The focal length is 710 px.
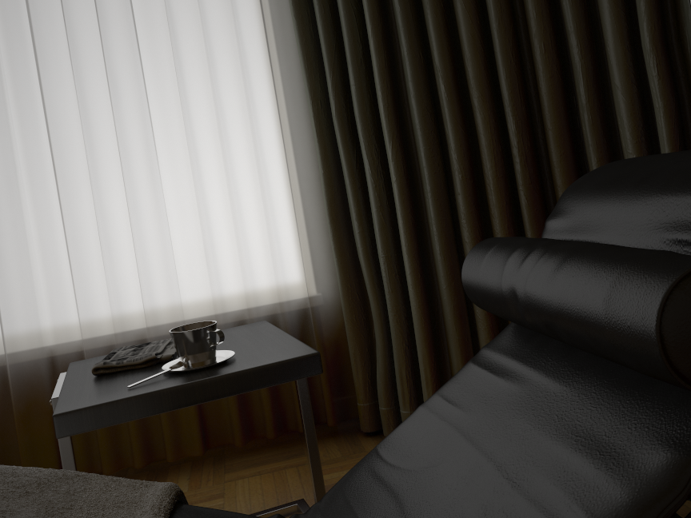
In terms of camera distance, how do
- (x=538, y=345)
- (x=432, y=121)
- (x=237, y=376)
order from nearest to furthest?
(x=538, y=345) → (x=237, y=376) → (x=432, y=121)

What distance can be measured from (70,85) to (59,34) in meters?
0.17

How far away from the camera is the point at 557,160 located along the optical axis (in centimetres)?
192

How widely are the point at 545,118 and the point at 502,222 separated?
31cm

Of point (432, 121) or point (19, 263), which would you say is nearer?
point (432, 121)

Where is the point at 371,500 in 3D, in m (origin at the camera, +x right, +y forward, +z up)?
(0.04, 1.06, -0.35)

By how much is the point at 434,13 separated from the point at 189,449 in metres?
1.61

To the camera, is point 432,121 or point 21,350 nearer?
point 432,121

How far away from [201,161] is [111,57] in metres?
0.45

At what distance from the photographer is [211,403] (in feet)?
8.04

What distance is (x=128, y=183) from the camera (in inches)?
90.5

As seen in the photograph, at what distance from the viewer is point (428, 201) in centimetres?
210

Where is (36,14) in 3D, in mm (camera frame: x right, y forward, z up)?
(-1010, 2230, 795)

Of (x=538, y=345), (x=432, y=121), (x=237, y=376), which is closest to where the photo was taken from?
(x=538, y=345)

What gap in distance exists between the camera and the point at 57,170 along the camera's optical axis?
2.27 m

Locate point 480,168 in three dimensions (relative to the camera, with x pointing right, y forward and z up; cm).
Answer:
(40, 208, 27)

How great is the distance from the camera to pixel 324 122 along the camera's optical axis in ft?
7.55

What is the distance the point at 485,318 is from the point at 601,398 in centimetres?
120

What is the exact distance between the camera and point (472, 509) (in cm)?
87

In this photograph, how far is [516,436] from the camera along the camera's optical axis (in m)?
0.93

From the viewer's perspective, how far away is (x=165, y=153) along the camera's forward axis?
7.75 feet

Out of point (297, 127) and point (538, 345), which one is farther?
point (297, 127)

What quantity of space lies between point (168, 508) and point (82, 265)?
1435 mm
